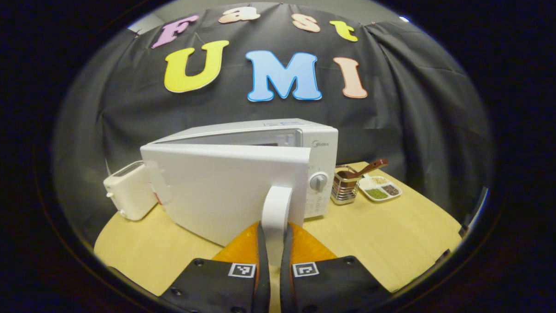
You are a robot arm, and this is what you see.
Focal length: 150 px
**Question:** How far from the camera would you say the spot at pixel (x=291, y=130) is?
A) 27.9 centimetres
B) 40.5 centimetres
C) 58.9 centimetres
D) 19.2 centimetres
**Answer:** A

**Question:** What's the as-the-crow-flies distance from the spot at pixel (x=166, y=239) to the spot at pixel (x=291, y=130)?
A) 29.7 centimetres
B) 71.7 centimetres
C) 46.1 centimetres
**Answer:** C

**Question:** What's the camera's distance to the spot at pixel (x=161, y=85)?
A) 45.4 centimetres
B) 90.1 centimetres
C) 22.9 centimetres
**Answer:** A

**Question:** How far apart, point to point, are the spot at pixel (x=184, y=170) and the spot at pixel (x=161, y=85)?
A) 18.2 centimetres
B) 34.5 centimetres
C) 65.3 centimetres
**Answer:** C

